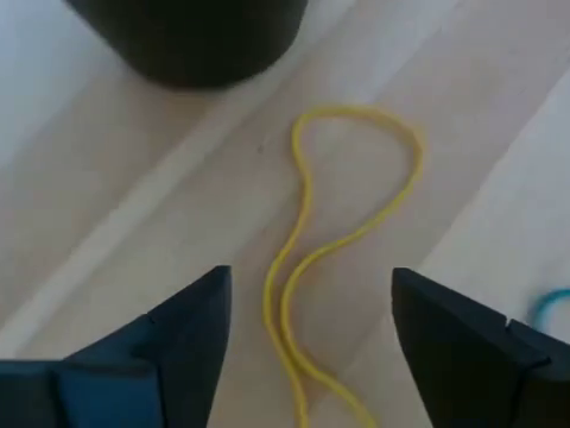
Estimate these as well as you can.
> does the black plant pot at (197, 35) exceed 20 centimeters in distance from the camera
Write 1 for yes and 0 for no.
0
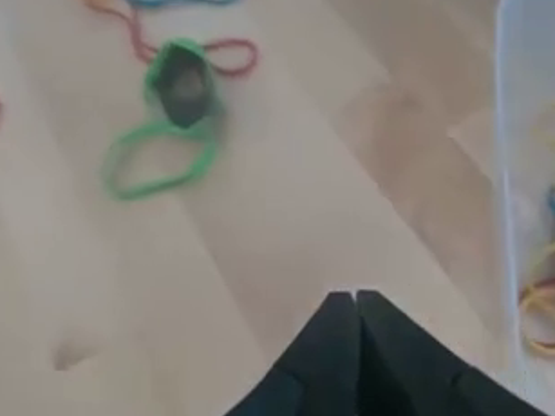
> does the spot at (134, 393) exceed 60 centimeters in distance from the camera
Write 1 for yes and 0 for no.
0
